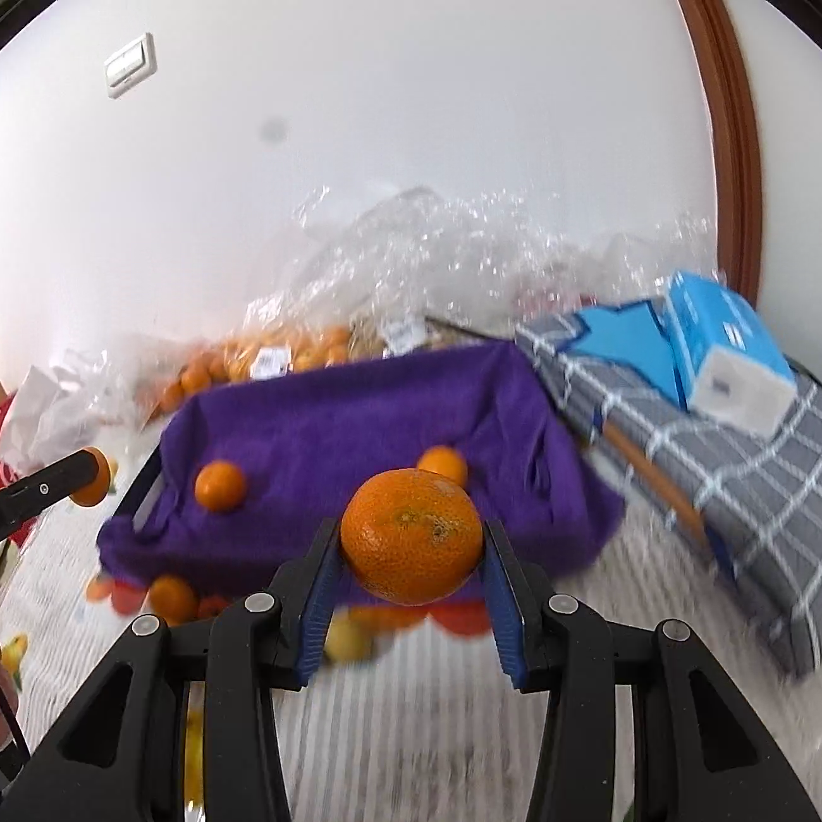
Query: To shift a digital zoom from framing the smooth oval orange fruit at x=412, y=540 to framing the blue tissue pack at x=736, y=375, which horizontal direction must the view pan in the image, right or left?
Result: right
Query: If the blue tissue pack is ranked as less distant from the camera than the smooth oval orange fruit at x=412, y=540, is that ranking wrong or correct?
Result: wrong
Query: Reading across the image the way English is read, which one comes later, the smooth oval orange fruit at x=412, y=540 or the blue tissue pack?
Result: the blue tissue pack
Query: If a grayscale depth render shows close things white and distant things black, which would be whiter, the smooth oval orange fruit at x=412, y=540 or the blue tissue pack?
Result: the smooth oval orange fruit
